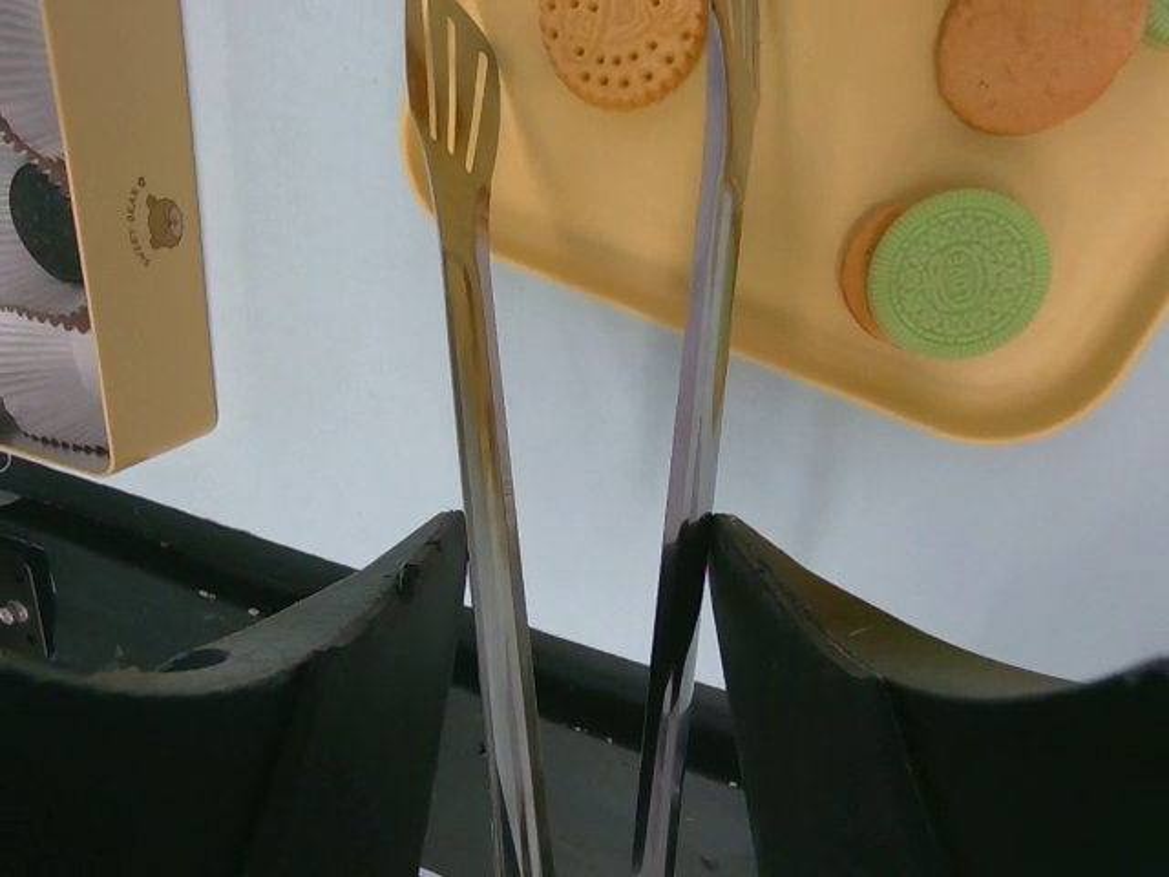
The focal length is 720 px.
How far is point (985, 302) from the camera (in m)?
0.185
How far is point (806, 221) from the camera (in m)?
0.206
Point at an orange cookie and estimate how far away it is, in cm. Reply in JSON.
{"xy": [621, 48], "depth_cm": 20.1}
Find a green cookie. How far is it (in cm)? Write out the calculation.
Location: (959, 274)
Endpoints: (866, 274), (1051, 274)
Size in the image = 1051 - 866 = 185 px
Real size ≈ 4.5 cm
Distance = focal length × real size / size in the image = 720 × 4.5 / 185 = 17.5 cm
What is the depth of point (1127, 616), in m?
0.216
